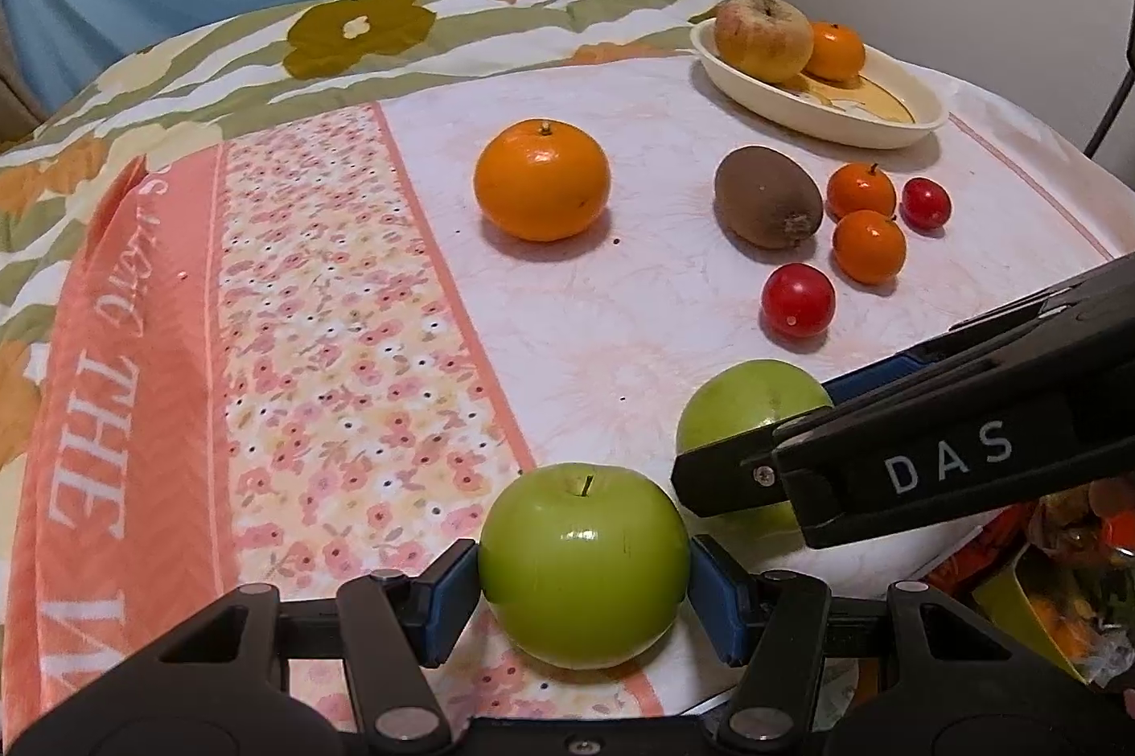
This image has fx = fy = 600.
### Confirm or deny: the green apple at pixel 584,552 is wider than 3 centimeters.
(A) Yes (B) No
(A) Yes

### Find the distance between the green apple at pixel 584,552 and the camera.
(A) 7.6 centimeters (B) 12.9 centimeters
(B) 12.9 centimeters

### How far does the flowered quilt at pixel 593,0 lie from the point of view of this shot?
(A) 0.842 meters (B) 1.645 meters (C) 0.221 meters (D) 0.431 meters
(A) 0.842 meters

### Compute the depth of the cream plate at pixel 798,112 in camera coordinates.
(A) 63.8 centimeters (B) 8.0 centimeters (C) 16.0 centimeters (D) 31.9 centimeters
(D) 31.9 centimeters

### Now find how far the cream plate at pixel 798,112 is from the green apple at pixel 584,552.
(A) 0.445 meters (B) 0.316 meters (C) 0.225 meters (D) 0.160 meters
(B) 0.316 meters

